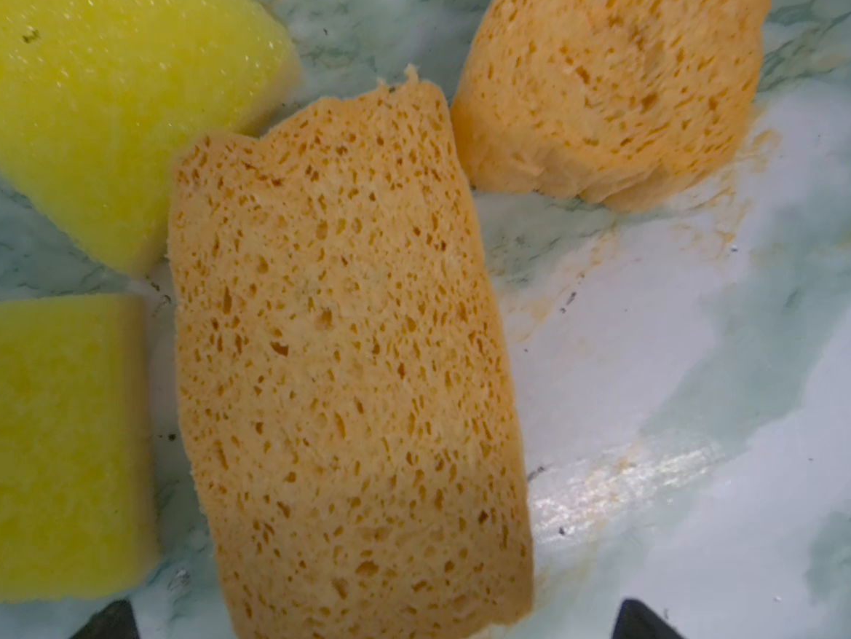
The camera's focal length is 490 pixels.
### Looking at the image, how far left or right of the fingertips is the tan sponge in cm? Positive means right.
-0.4

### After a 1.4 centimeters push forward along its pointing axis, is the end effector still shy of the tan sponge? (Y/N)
Y.

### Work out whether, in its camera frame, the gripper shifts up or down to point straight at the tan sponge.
up

